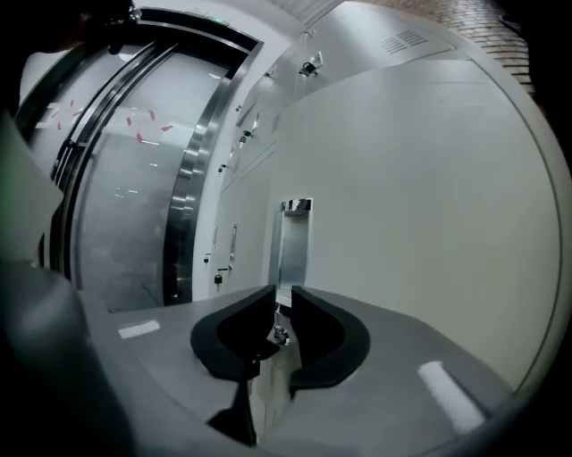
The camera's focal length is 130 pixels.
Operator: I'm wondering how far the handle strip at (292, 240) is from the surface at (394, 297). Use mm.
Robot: 114 millimetres
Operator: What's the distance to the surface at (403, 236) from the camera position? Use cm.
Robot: 7.3 centimetres
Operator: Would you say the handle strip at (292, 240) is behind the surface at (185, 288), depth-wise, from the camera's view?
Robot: no
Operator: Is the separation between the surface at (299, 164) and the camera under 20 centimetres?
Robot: yes
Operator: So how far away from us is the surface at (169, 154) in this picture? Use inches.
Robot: 26.1 inches
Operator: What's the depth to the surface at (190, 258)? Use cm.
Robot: 59.1 centimetres
